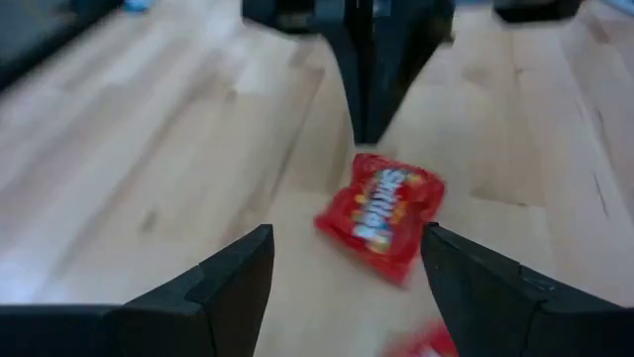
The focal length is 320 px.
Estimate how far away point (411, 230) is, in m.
0.177
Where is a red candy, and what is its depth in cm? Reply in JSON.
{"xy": [379, 211], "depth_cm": 17.9}
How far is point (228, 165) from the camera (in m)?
0.248
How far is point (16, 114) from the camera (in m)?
0.328
